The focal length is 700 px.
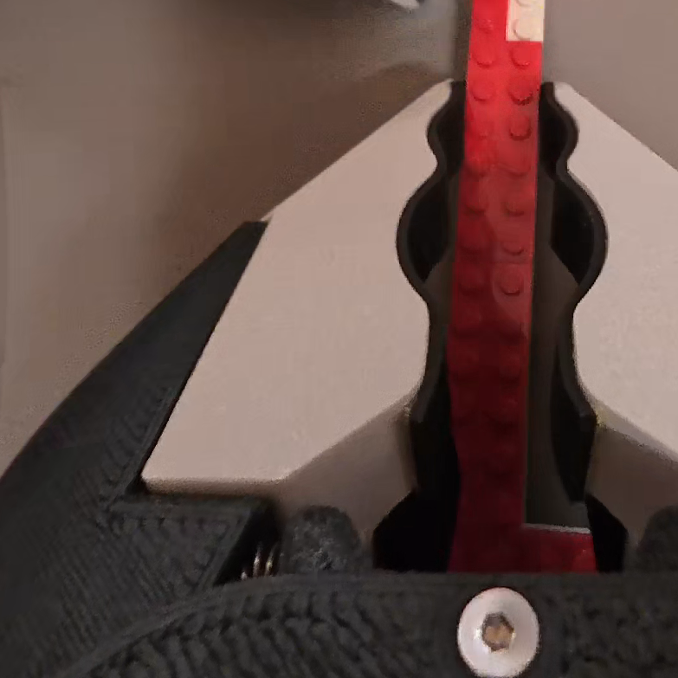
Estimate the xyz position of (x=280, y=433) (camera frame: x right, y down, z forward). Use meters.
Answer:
(-0.005, 0.008, 0.076)

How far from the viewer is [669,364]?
0.072 metres

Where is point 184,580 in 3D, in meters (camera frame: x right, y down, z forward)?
(-0.011, 0.018, 0.068)

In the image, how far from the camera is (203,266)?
9.5cm

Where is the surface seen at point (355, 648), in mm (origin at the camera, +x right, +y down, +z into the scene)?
(2, 21, 58)

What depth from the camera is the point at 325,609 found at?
0.198 ft

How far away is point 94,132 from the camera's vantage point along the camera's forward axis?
0.191m

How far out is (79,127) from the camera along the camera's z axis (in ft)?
0.632

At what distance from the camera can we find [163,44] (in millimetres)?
185

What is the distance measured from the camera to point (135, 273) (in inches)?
7.22

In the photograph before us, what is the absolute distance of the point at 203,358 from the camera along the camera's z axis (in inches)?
3.34

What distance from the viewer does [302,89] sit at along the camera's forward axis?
0.557ft
